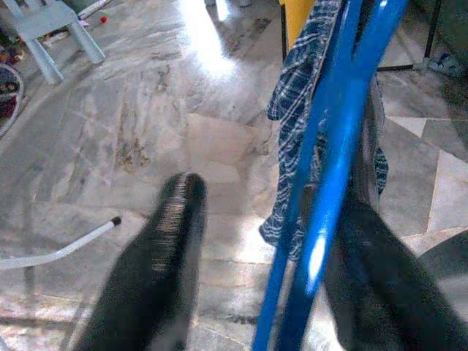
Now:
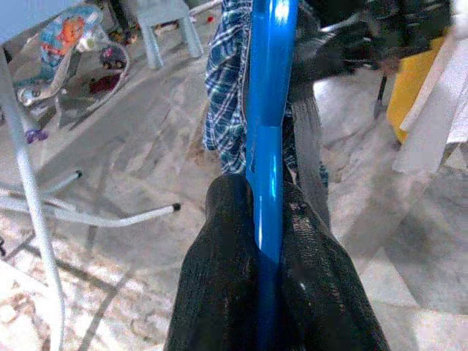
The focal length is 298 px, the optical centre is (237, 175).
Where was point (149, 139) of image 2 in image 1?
[69, 159]
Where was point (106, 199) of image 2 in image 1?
[36, 235]
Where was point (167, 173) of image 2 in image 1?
[98, 189]
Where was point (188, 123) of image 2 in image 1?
[107, 133]
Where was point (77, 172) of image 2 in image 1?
out of view
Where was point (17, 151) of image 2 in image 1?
out of view
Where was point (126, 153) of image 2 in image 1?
[46, 181]
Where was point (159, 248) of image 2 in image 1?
[109, 268]
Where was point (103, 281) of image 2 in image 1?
[56, 320]
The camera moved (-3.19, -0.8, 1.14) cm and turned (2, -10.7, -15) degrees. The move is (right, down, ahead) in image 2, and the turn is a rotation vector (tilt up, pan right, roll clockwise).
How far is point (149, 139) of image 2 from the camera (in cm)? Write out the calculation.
Match in image 1: (69, 159)
Lens distortion: small
Without the rotation = (69, 159) rotated by (-2, 10.7, 15) degrees = (143, 138)
Parallax in x = 143 − 149 = -6 px, too small to triangulate
Depth ≈ 127.1 cm
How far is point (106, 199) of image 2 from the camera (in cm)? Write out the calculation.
Match in image 1: (36, 235)
Lens distortion: small
Without the rotation = (36, 235) rotated by (-2, 10.7, 15) degrees = (99, 197)
Parallax in x = 99 − 106 = -7 px, too small to triangulate
Depth ≈ 106.9 cm
